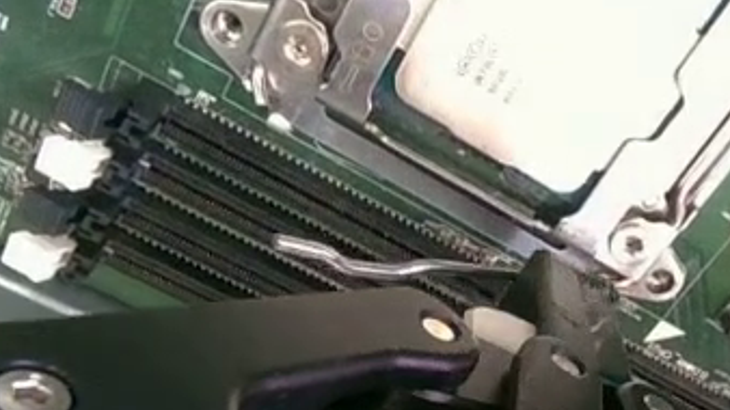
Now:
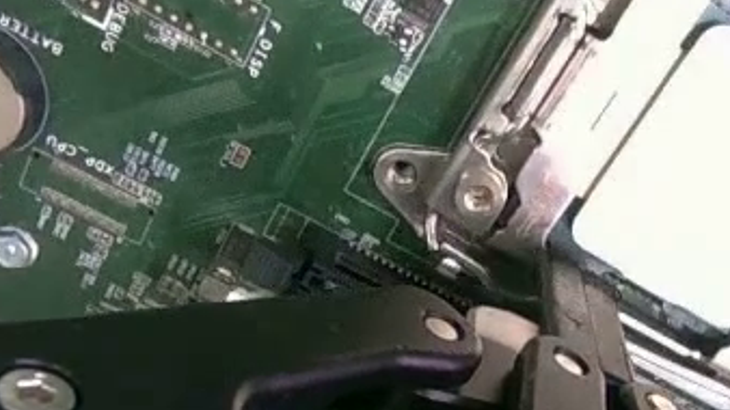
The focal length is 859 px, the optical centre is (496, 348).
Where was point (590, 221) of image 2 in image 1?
[417, 76]
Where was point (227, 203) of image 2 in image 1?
[61, 55]
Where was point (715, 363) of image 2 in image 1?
[563, 235]
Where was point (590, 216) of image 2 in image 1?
[416, 71]
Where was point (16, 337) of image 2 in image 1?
on the gripper
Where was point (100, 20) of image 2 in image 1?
out of view
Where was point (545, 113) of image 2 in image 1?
out of view
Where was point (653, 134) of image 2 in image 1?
out of view
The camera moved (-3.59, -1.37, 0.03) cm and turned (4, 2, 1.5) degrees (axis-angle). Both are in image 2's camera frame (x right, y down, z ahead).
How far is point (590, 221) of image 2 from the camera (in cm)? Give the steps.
In image 1: (417, 76)
Lens distortion: small
With the camera's turn undone = (417, 76) rotated by (-4, -2, -1.5) degrees = (382, 142)
Shift in x = 382 − 590 = -208 px
Pixels from centre = 382 − 496 = -114 px
Depth = (focal length × move right − pixels from centre × move ahead) / shift = (859 × (-3.59) − (-114) × 0.03) / (-208) = (-3083.81 − (-3.42)) / (-208) = -3080.39 / (-208) = 14.8 cm
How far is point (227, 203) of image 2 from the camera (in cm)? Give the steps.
In image 1: (61, 55)
Lens distortion: small
With the camera's turn undone = (61, 55) rotated by (-4, -2, -1.5) degrees = (25, 127)
Shift in x = 25 − 227 = -202 px
Pixels from centre = 25 − 496 = -471 px
Depth = (focal length × move right − pixels from centre × move ahead) / shift = (859 × (-3.59) − (-471) × 0.03) / (-202) = (-3083.81 − (-14.13)) / (-202) = -3069.68 / (-202) = 15.2 cm
